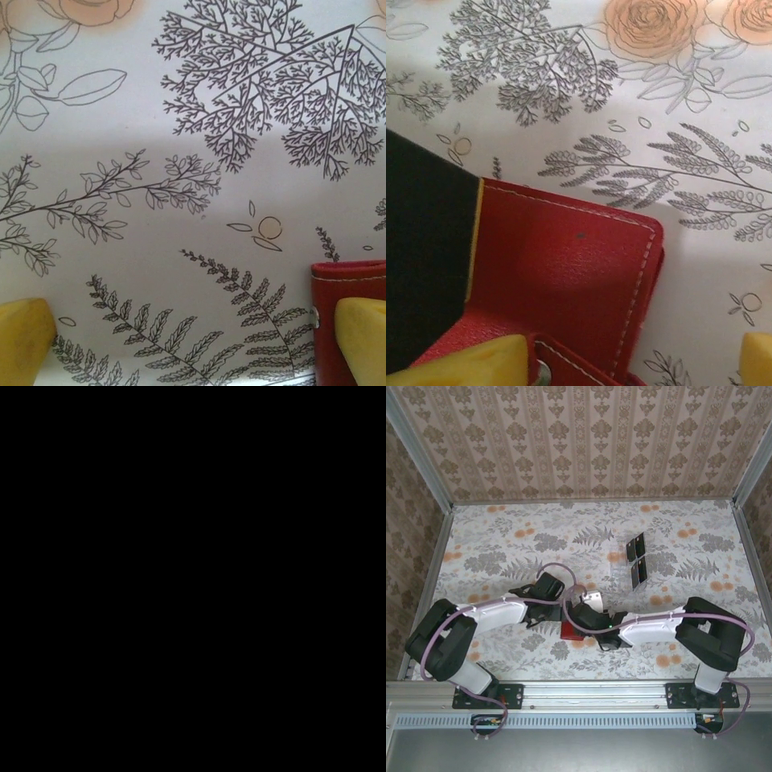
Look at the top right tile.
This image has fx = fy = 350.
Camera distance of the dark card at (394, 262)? 2.6 inches
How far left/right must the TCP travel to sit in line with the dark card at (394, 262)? 1.8 inches to the left
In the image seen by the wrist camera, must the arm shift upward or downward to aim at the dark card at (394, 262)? up
